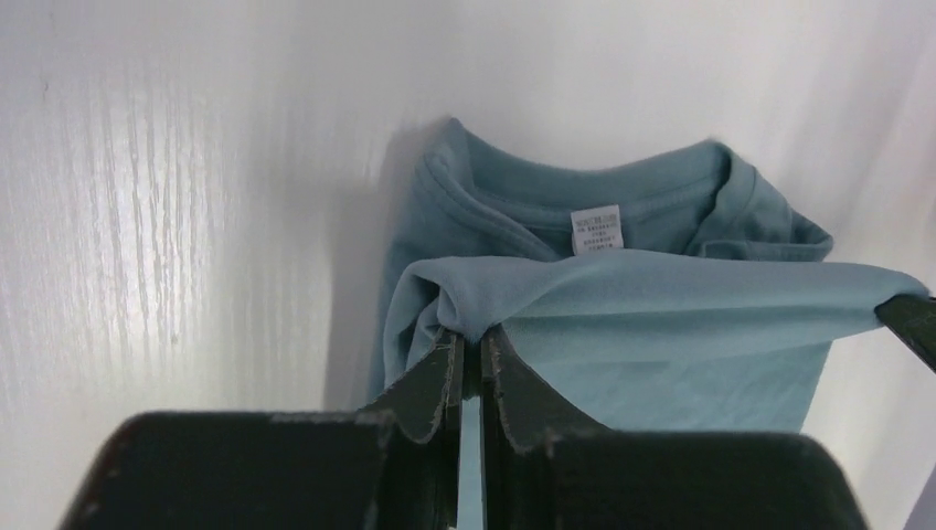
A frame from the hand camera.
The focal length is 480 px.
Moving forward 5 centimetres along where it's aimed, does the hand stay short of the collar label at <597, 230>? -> yep
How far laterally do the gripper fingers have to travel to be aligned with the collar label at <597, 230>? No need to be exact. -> 6 centimetres right
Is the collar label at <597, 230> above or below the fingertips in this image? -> above
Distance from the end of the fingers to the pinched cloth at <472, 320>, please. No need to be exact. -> about 2 centimetres
